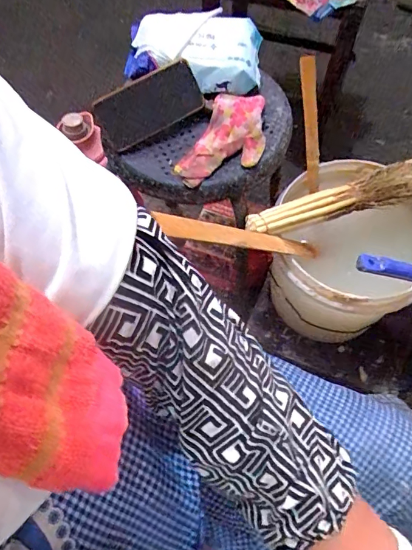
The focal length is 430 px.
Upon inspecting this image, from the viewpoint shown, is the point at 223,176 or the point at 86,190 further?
the point at 223,176

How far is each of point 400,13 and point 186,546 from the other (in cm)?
148.8

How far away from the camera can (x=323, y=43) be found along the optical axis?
104.6cm

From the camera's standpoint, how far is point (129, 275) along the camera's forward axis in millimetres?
236

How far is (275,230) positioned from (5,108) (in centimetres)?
47.1

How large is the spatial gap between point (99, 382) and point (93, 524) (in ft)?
0.533

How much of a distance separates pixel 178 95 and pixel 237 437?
0.545 metres

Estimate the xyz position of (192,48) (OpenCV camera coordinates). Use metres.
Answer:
(-0.020, -0.349, 0.662)

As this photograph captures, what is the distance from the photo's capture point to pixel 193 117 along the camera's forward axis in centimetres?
66.8

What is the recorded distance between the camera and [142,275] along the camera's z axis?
24.0 cm

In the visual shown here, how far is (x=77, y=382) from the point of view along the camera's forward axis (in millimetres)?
193

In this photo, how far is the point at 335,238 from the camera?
72.6cm

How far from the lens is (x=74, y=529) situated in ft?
0.955

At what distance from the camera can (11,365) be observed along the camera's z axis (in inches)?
6.49

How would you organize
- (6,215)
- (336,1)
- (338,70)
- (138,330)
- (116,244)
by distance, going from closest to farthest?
(6,215)
(116,244)
(138,330)
(336,1)
(338,70)

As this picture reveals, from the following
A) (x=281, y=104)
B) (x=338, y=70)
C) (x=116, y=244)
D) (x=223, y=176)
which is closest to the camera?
(x=116, y=244)

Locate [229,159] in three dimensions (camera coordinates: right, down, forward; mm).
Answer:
(34, -167, 621)

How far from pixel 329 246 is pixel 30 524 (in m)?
0.612

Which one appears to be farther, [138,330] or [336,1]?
[336,1]

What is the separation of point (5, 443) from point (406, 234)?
662 mm

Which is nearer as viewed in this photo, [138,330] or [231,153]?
[138,330]

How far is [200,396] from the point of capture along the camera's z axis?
271mm

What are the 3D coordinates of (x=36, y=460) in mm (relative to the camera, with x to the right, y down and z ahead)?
(-67, 73, 166)
